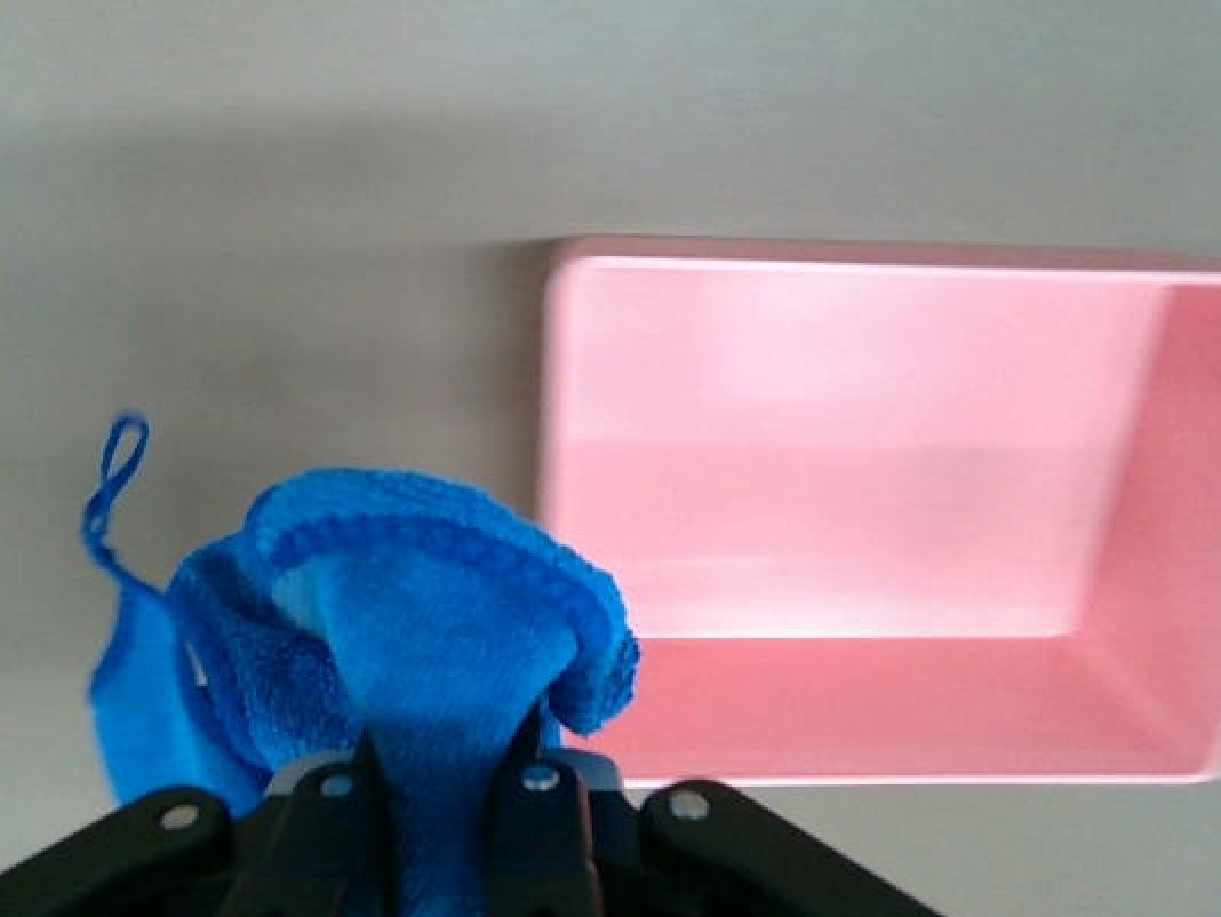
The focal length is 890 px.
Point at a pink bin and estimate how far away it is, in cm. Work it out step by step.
Pixel: (906, 497)
Endpoints: (891, 248), (891, 780)
Size in pixels = 780 - 248 = 532 px
Real size ≈ 25.1 cm
Distance from the camera = focal length · real size / size in pixels = 890 · 25.1 / 532 = 42.0 cm
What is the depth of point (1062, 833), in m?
0.554
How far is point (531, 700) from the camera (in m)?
0.150
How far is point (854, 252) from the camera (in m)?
0.405
